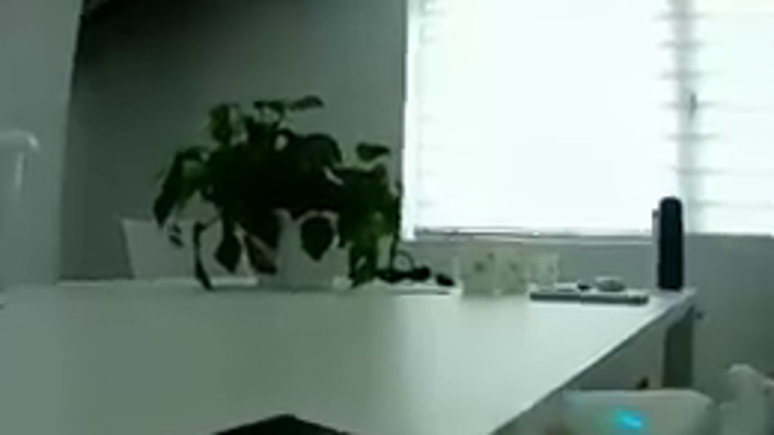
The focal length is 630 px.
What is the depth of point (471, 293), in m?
0.971
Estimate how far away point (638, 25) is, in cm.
219.2
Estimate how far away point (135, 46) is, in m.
3.545
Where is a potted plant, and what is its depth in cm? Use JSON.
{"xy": [281, 198], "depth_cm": 97.1}
